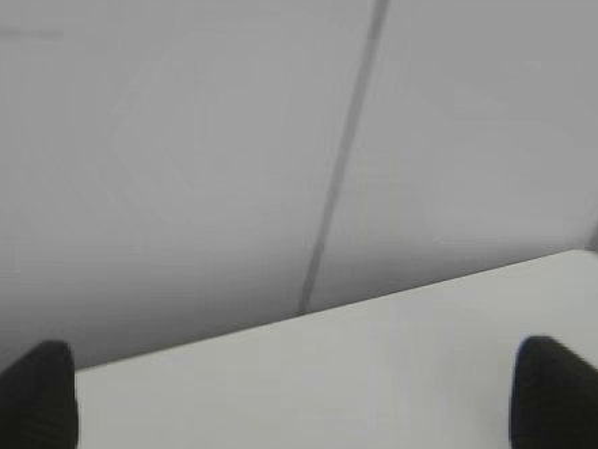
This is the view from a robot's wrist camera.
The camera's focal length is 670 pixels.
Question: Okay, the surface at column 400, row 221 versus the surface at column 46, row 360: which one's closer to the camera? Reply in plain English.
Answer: It's the surface at column 46, row 360.

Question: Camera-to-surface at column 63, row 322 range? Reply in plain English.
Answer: The camera is 52.7 cm from the surface at column 63, row 322.

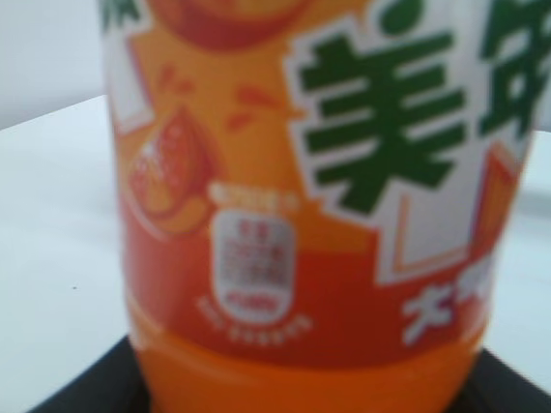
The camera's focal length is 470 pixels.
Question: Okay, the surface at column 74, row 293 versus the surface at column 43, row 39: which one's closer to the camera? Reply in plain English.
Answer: It's the surface at column 74, row 293.

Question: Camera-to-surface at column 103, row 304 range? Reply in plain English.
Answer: The camera is 21.9 cm from the surface at column 103, row 304.

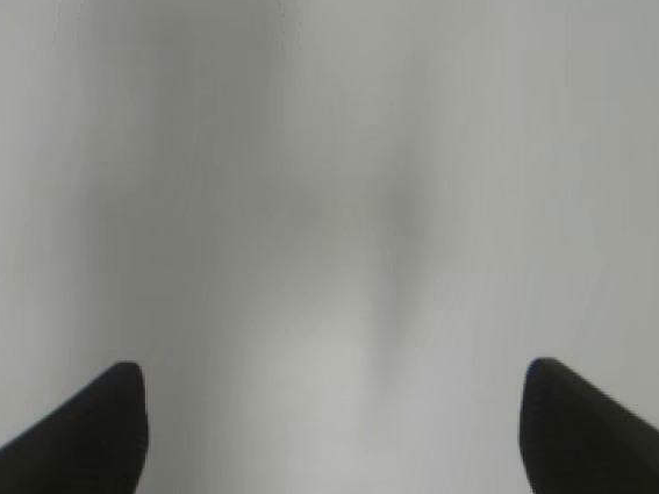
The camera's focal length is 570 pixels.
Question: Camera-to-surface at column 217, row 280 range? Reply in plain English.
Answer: The camera is 22.8 cm from the surface at column 217, row 280.

